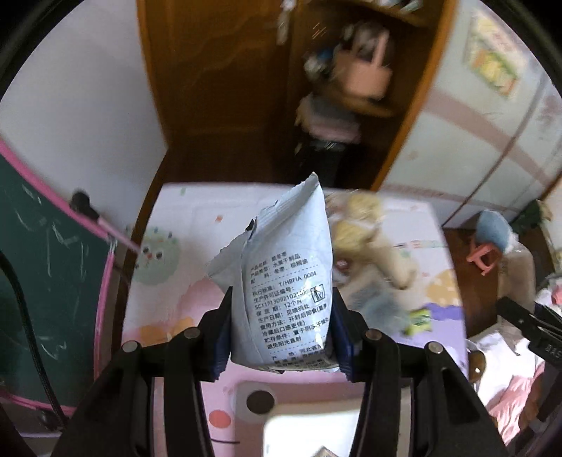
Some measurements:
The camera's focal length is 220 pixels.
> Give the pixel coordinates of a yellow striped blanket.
The camera can't see the yellow striped blanket from here.
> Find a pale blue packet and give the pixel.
[286, 281]
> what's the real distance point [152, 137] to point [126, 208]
0.519 m
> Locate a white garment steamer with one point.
This photo doesn't show any white garment steamer.
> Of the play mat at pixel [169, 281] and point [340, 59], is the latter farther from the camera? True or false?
true
